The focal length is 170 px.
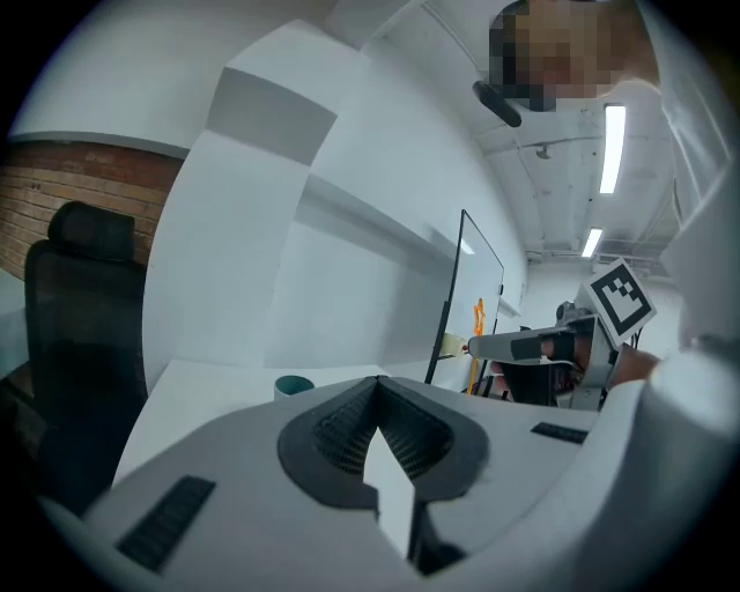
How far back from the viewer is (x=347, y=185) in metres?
0.640

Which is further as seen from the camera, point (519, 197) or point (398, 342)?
point (519, 197)

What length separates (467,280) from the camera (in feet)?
3.305

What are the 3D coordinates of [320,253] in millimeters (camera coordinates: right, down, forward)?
(-232, -178, 762)

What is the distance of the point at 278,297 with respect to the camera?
0.671 metres

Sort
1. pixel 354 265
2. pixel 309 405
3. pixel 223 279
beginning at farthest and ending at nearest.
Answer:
pixel 354 265, pixel 223 279, pixel 309 405

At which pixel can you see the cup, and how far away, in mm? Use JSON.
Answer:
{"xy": [295, 385], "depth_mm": 319}

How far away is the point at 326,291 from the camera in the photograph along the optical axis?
0.799 metres

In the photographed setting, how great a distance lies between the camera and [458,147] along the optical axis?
1176mm

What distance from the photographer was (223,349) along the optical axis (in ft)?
1.396

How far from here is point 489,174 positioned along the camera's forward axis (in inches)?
65.01

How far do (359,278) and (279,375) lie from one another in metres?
0.578

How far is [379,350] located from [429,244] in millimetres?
718

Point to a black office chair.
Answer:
(81, 302)

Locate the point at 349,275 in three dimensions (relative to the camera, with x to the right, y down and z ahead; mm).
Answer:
(-112, -87, 863)

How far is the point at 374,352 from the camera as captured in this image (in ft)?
3.329

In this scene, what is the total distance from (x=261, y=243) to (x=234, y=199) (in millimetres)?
161

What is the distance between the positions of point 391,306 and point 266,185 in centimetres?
86.4

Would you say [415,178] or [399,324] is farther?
[399,324]
